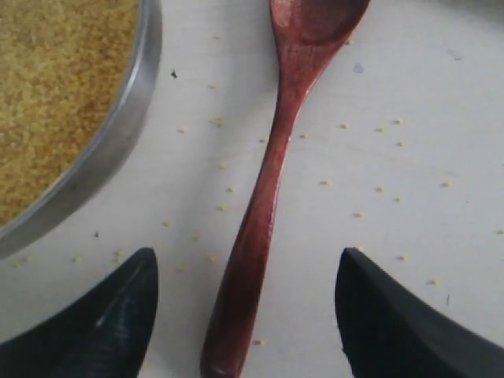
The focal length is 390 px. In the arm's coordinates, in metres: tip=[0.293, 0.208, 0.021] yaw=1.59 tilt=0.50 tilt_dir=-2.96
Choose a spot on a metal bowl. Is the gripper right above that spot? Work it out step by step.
Metal bowl: at (114, 141)
Spot straight below the gripper: (253, 267)
Offset right in the picture ~ -0.032 m
Offset up in the picture ~ 0.036 m
Picture right, in the arm's axes = (cos(yaw), sin(yaw)) = (cos(1.59), sin(1.59)) = (-0.019, 1.000)
Picture up, in the arm's axes = (-sin(yaw), cos(yaw)) = (-1.000, -0.019)
Move = offset right * picture right + offset up * picture up = -0.032 * (-0.019, 1.000) + 0.036 * (-1.000, -0.019) = (-0.035, -0.033) m
New position = tip + move = (0.293, 0.208) + (-0.035, -0.033) = (0.258, 0.175) m
Distance to move = sqrt((-0.035)**2 + (-0.033)**2) = 0.048 m
Lined up (within 0.02 m)? 0.048 >= 0.02, so no
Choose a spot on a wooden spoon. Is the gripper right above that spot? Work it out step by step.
Wooden spoon: at (312, 29)
Spot straight below the gripper: (253, 267)
Offset right in the picture ~ 0.022 m
Offset up in the picture ~ 0.096 m
Picture right, in the arm's axes = (cos(yaw), sin(yaw)) = (cos(1.59), sin(1.59)) = (-0.019, 1.000)
Picture up, in the arm's axes = (-sin(yaw), cos(yaw)) = (-1.000, -0.019)
Move = offset right * picture right + offset up * picture up = 0.022 * (-0.019, 1.000) + 0.096 * (-1.000, -0.019) = (-0.096, 0.020) m
New position = tip + move = (0.293, 0.208) + (-0.096, 0.020) = (0.197, 0.228) m
Distance to move = sqrt((-0.096)**2 + 0.020**2) = 0.098 m
Lined up (within 0.02 m)? 0.098 >= 0.02, so no
